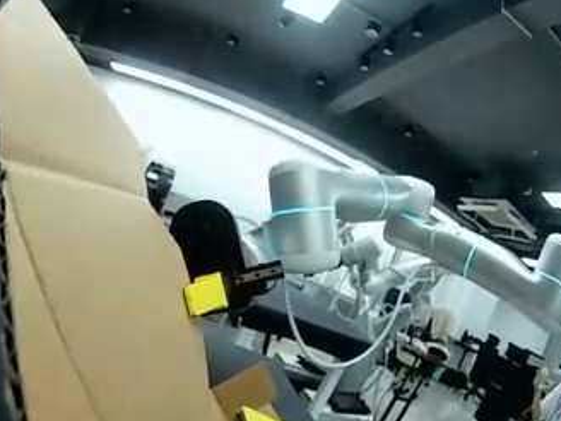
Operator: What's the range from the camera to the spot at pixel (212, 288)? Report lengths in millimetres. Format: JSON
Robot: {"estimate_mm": 251}
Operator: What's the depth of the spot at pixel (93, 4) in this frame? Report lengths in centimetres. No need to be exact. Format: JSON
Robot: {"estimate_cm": 393}
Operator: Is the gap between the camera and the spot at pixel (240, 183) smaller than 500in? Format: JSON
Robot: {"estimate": true}
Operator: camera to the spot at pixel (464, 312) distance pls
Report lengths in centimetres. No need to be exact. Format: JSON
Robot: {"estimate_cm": 579}
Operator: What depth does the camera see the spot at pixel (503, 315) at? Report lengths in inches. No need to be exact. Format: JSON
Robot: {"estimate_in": 220}
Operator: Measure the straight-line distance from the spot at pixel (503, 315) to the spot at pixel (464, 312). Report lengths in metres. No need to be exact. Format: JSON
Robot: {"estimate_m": 0.84}
